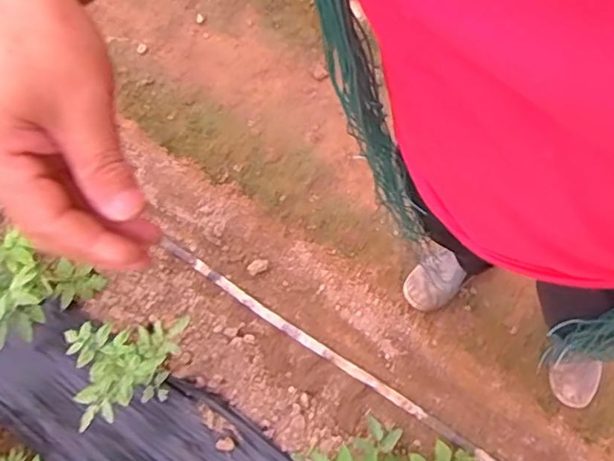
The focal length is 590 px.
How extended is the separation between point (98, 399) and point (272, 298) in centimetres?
35.9

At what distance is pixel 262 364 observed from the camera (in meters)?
1.27

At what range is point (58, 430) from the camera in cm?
132.9

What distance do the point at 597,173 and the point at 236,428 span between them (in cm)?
113.7

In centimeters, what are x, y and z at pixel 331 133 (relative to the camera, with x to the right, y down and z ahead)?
(6.2, -23.5, 141.9)

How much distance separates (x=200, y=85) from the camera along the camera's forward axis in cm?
151.6

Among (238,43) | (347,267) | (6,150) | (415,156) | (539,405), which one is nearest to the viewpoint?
(6,150)

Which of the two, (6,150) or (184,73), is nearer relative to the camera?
(6,150)

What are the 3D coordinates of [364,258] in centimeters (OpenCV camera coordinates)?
(12.8, 6.0, 129.1)

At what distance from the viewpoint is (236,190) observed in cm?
137.4

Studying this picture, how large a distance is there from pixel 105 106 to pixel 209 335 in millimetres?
1044

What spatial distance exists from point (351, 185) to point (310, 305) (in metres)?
0.31

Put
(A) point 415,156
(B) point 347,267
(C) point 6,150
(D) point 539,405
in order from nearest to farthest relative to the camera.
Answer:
(C) point 6,150 → (A) point 415,156 → (D) point 539,405 → (B) point 347,267

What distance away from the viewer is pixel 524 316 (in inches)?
48.66

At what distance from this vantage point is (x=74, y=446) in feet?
4.29

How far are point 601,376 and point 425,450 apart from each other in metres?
0.40

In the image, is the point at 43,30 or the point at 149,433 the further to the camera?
the point at 149,433

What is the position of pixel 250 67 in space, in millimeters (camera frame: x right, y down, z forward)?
(-139, -415, 1513)

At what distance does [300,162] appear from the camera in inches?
55.46

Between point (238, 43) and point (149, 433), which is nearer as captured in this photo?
point (149, 433)

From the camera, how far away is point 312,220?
4.429 feet

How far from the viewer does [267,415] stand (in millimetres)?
1256
